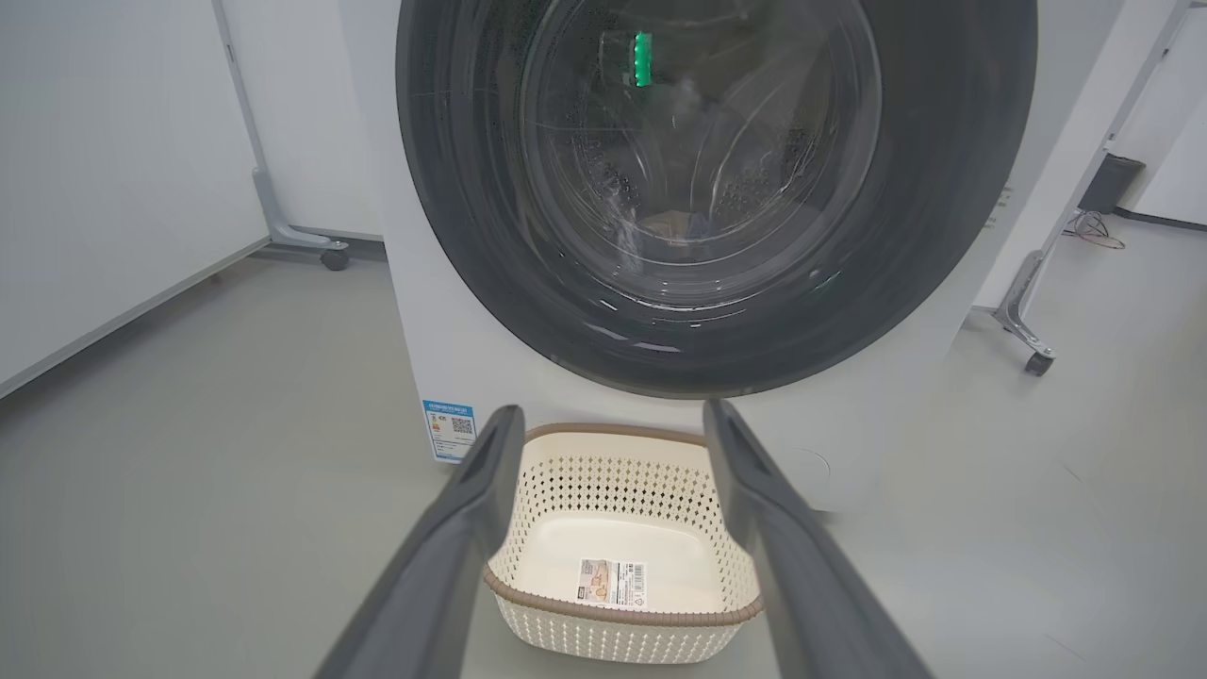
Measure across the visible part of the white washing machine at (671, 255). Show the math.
Physical span ≈ 56.2 cm
Endpoints: (388, 255), (993, 255)
Span in pixels = 993 - 388 = 605 px
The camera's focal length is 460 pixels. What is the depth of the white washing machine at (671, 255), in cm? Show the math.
Distance from the camera = focal length · physical span / span in pixels = 460 · 56.2 / 605 = 42.7 cm
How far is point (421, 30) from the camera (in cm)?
32.9
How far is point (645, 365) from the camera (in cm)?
46.1
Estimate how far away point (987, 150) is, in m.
0.317
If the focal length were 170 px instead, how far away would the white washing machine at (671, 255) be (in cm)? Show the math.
Distance from the camera = focal length · physical span / span in pixels = 170 · 56.2 / 605 = 15.8 cm
